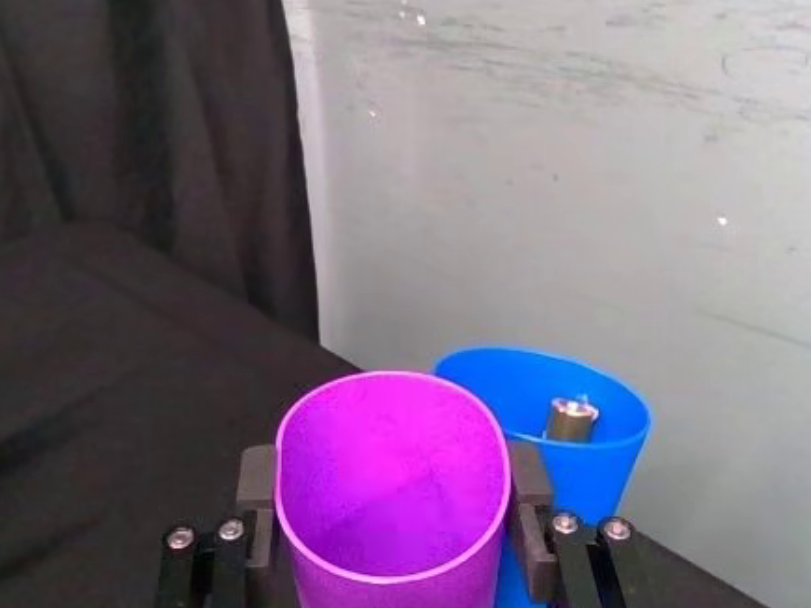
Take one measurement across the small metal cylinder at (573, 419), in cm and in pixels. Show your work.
Real size ~ 1.9 cm
Endpoints: (547, 419), (597, 419)
Size in the image = 597 - 547 = 50 px
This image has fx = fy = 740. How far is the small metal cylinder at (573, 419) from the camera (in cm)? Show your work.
Distance = focal length * real size / size in the image = 740 * 1.9 / 50 = 28.1 cm
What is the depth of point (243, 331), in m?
0.601
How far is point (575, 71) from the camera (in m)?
0.642
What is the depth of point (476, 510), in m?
0.168
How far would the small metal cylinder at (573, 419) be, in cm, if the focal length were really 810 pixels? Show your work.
Distance = focal length * real size / size in the image = 810 * 1.9 / 50 = 30.8 cm
